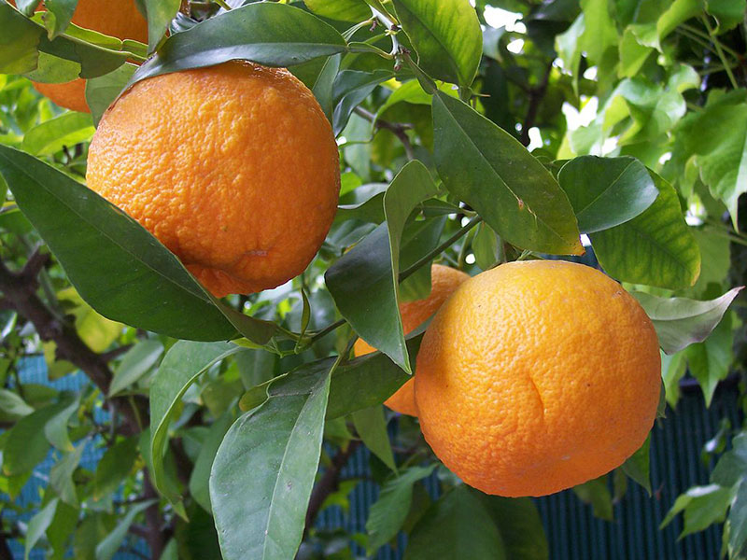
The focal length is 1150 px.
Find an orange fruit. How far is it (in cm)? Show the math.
Position in the image: (222, 171)
Endpoints: (108, 109), (327, 229)
Size in the image = sqrt((327 - 108)^2 + (229 - 109)^2) = 250 px
Physical size ≈ 6.9 cm
Distance = focal length * physical size / size in the image = 1150 * 6.9 / 250 = 31.7 cm
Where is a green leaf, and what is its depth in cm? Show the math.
Position in the image: (381, 269)
Endpoints: (364, 340), (407, 164)
Size in the image = sqrt((407 - 364)^2 + (340 - 164)^2) = 181 px
Physical size ≈ 5.2 cm
Distance = focal length * physical size / size in the image = 1150 * 5.2 / 181 = 33.0 cm
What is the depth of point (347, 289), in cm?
34.2
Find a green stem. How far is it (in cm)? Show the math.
Position in the image: (407, 272)
Endpoints: (306, 346), (480, 217)
Size in the image = sqrt((480 - 306)^2 + (346 - 217)^2) = 217 px
Physical size ≈ 6.9 cm
Distance = focal length * physical size / size in the image = 1150 * 6.9 / 217 = 36.6 cm
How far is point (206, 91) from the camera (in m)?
0.321
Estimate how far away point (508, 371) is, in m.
0.328
